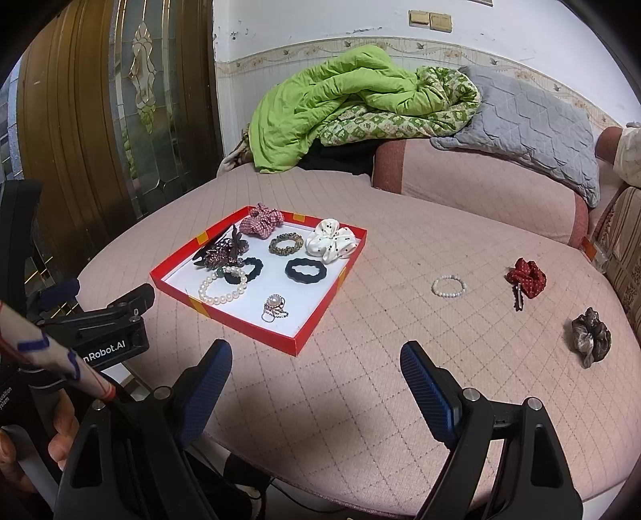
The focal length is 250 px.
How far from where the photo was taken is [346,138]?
707mm

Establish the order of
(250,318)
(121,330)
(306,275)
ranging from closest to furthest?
(121,330), (250,318), (306,275)

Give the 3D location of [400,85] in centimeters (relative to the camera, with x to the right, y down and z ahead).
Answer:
(27.7, -62.8, 59.3)

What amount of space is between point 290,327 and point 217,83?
132.3cm

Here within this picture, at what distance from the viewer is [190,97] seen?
84.0 centimetres

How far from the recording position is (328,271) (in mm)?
369

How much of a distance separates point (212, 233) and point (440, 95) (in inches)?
28.90

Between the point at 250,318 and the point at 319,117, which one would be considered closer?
the point at 250,318

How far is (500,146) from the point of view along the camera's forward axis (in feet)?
1.628

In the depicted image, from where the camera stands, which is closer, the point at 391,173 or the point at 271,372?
the point at 271,372

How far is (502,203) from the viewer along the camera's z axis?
0.560 metres

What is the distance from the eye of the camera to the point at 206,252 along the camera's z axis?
34.7 cm

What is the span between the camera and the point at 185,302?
1.005 ft

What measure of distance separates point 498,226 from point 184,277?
754 millimetres

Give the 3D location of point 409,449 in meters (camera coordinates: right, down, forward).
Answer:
(0.086, 0.160, 0.174)

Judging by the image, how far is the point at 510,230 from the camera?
1.723ft

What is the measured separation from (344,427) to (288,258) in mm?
269

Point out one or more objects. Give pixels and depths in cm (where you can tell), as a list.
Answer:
- small bead bracelet [449, 285]
- red tray [317, 320]: 28.6 cm
